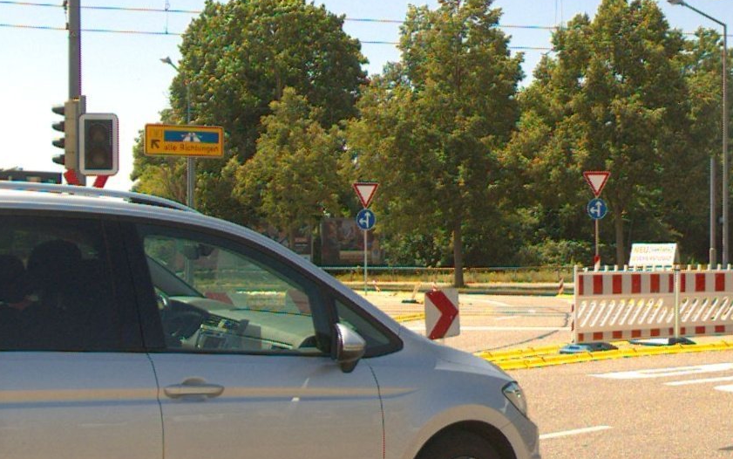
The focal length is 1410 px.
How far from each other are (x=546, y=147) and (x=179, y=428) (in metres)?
50.3

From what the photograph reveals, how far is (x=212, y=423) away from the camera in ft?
17.6

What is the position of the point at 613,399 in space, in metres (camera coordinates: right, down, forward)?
(2.29, 1.50, 12.98)

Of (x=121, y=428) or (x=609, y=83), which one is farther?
(x=609, y=83)

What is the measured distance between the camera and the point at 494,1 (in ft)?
205

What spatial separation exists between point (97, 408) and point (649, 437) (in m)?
6.25

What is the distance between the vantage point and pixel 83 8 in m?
32.7

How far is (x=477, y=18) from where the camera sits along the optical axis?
6122 cm

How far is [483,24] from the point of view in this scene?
205 feet

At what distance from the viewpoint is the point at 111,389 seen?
16.9 ft

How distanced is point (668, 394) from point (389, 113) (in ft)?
150

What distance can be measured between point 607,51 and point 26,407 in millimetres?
51575

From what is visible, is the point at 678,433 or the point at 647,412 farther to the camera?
the point at 647,412

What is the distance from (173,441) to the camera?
5307 millimetres

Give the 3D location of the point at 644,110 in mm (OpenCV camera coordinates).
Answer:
(11239, -4578, 56314)

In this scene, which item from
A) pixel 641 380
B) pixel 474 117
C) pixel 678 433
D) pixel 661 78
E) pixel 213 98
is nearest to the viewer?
pixel 678 433

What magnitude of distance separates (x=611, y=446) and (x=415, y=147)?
48.5m

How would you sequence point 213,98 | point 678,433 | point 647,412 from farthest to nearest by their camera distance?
point 213,98 → point 647,412 → point 678,433

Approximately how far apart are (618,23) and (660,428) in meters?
44.5

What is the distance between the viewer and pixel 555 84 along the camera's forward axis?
58.2 meters

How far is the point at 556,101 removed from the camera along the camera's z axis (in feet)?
185

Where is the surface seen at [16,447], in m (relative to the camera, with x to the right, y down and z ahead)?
(-1.20, 0.71, 4.92)

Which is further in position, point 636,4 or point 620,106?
point 636,4
